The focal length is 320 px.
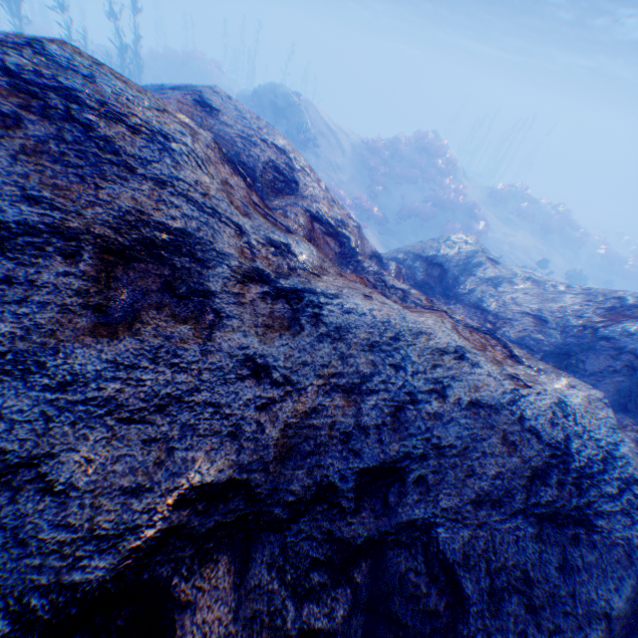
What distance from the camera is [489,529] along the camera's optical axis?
2207mm

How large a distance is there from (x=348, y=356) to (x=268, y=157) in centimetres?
334

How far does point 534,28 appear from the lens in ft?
82.5

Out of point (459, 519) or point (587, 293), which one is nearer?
point (459, 519)

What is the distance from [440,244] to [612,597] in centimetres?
717

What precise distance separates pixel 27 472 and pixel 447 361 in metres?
2.82

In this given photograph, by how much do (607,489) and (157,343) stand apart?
3.25 m

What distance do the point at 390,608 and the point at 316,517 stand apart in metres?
0.85

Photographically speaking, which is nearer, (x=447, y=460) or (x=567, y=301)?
(x=447, y=460)

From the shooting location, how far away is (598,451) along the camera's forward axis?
2.48 metres

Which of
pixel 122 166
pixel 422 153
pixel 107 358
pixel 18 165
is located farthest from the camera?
pixel 422 153

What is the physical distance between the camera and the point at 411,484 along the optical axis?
2322 millimetres

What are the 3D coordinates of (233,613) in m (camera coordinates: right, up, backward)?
(-0.49, -1.68, -1.82)

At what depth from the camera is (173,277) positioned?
82.7 inches

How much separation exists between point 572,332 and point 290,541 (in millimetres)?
6001

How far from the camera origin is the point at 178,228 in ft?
7.28

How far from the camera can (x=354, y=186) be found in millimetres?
18844

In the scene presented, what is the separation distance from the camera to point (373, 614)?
2.25 metres

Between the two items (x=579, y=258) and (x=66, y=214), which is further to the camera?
(x=579, y=258)

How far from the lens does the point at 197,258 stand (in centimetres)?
224

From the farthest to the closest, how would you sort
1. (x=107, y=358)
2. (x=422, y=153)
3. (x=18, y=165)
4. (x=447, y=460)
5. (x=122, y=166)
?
(x=422, y=153) > (x=447, y=460) > (x=122, y=166) > (x=18, y=165) > (x=107, y=358)

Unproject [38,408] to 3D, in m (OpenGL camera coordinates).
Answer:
(-1.33, -0.42, -1.51)

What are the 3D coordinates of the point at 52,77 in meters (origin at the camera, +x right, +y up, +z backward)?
(-1.80, 1.63, -2.15)
